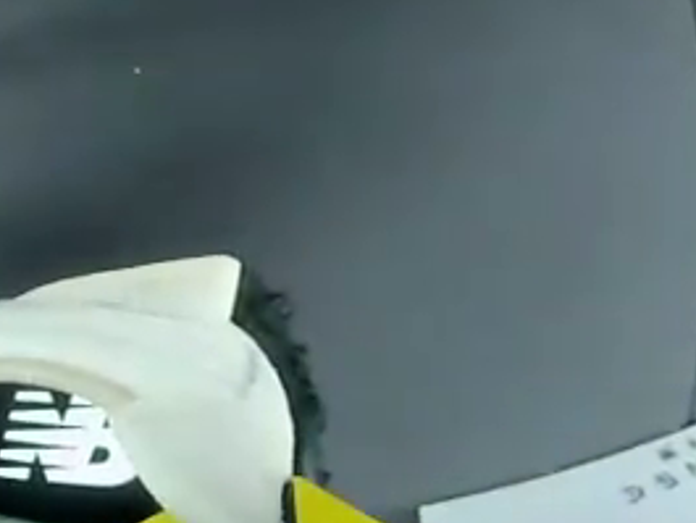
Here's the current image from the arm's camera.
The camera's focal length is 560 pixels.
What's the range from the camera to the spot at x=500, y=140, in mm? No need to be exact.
270
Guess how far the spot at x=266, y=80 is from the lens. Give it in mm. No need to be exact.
251
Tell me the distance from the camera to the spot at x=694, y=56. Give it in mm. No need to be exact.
268
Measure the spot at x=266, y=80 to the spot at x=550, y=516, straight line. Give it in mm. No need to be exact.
293
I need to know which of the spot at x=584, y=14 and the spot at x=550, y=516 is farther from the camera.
spot at x=550, y=516
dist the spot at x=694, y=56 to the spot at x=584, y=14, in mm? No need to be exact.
82
